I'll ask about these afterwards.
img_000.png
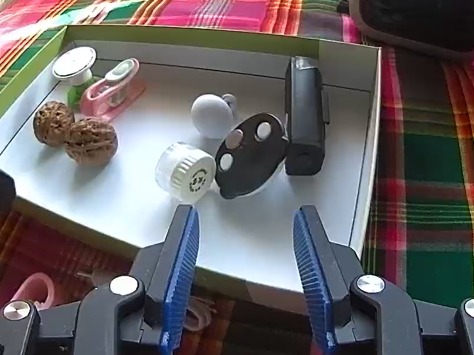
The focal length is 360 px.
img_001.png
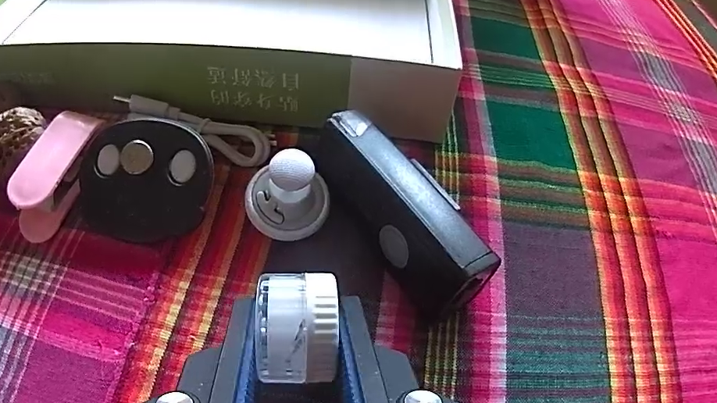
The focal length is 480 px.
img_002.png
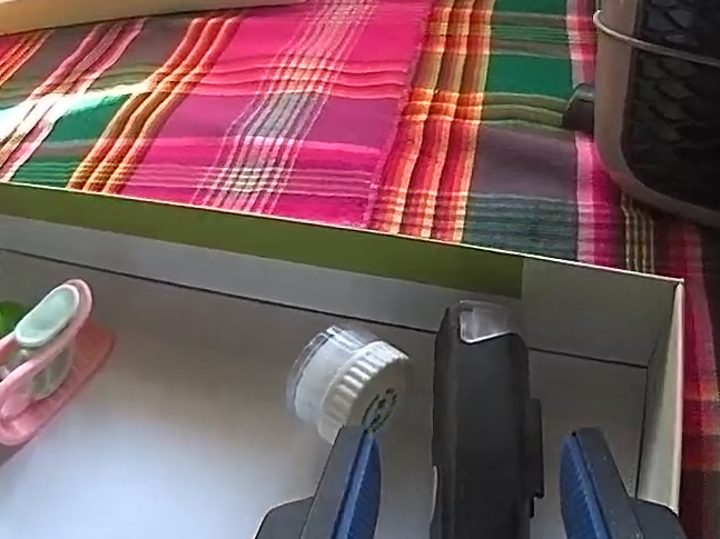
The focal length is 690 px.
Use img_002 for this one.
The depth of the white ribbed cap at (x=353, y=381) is 146mm.
